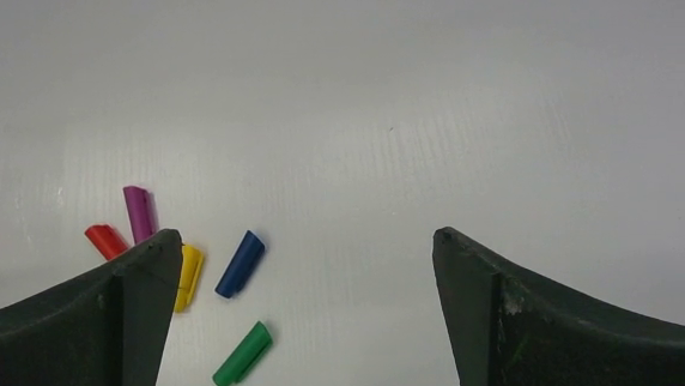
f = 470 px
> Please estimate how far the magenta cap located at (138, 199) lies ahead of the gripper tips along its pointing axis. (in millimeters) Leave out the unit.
102
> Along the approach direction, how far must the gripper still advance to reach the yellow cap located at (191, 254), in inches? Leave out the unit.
2.6
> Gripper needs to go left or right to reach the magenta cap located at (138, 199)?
left
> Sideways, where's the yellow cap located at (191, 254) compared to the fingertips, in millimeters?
left: 71
